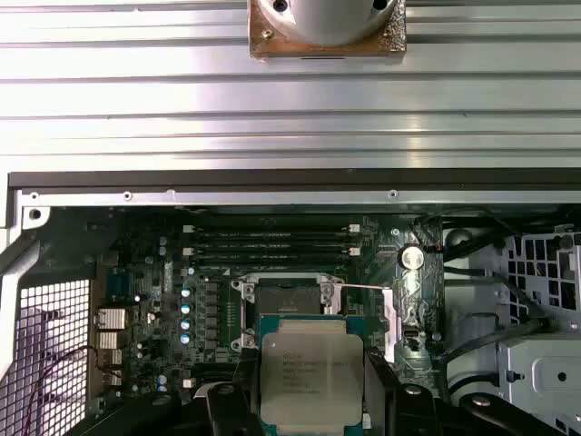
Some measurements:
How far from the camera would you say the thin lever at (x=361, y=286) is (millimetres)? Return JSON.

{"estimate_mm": 326}

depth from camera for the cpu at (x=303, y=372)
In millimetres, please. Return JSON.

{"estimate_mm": 150}

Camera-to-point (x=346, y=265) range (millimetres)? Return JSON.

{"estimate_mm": 329}

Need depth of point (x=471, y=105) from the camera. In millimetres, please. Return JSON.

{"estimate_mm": 357}

